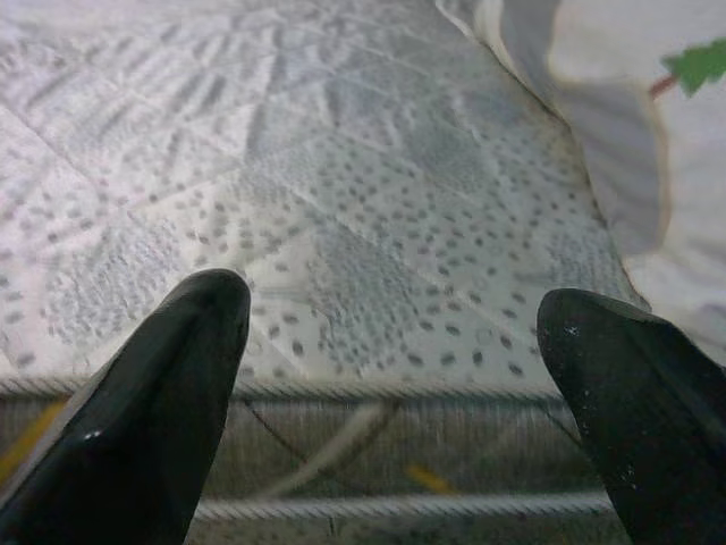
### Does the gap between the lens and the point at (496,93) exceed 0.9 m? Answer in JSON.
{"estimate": false}

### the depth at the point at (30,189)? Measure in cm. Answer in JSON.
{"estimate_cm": 32.6}

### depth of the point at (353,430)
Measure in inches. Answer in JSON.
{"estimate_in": 8.7}

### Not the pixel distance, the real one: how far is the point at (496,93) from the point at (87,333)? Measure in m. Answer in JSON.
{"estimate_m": 0.458}

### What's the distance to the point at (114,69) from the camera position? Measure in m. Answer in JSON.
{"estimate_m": 0.490}

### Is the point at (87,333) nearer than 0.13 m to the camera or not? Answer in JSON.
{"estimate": false}

